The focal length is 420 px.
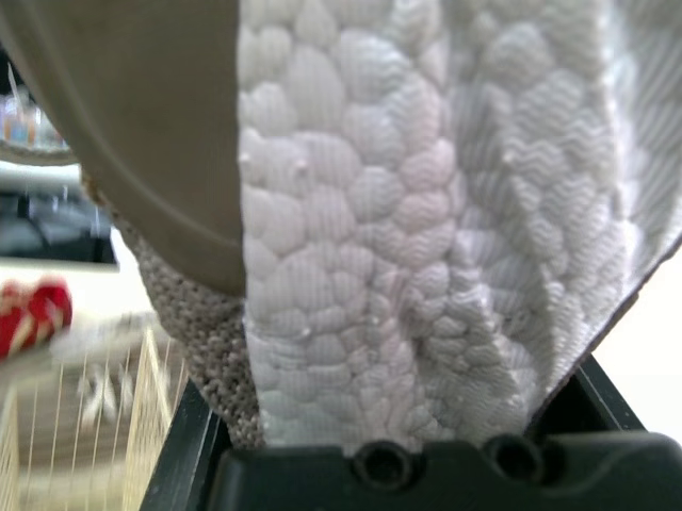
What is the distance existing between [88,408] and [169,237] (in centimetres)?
40.0

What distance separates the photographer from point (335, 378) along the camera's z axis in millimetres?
67

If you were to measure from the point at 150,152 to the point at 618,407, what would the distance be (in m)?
0.086

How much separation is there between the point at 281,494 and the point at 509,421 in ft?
0.125

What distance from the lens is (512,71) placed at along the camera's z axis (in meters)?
0.054

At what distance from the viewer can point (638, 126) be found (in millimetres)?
60

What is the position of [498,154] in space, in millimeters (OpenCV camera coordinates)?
(23, -14, 59)

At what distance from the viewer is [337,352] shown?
0.066 m

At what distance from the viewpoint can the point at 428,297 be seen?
6.6 cm

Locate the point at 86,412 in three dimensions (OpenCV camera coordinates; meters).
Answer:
(-0.231, 0.144, 0.374)

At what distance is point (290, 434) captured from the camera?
67 mm

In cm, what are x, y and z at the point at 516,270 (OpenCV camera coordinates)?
(2.8, 0.3, 6.6)

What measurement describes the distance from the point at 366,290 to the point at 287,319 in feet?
0.043

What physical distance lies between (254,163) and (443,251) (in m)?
0.031

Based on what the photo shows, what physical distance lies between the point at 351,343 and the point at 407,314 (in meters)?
0.010

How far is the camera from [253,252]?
6.2 centimetres

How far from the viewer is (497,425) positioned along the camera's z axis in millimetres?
67

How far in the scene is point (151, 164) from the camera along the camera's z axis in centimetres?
6.3
